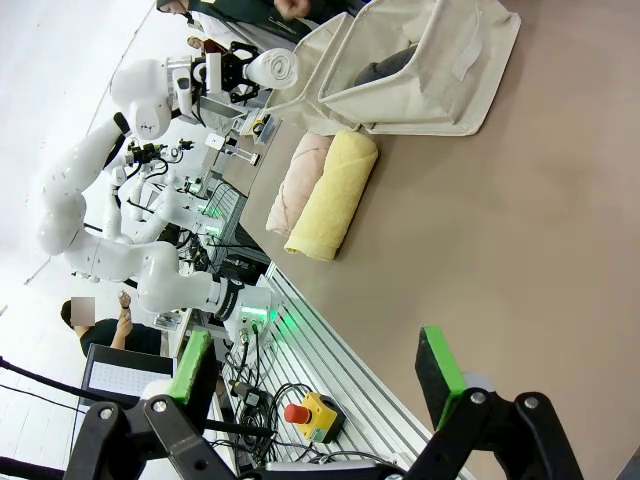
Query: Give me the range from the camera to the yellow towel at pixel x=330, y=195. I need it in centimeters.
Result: 55.7 cm
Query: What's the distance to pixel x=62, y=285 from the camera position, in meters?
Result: 3.891 m
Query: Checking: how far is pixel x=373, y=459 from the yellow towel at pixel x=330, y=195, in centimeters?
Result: 44.6 cm
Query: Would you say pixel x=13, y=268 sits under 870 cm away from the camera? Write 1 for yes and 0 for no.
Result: 1
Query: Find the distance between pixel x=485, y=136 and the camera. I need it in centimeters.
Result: 39.9 cm
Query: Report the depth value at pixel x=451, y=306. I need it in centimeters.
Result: 36.7 cm
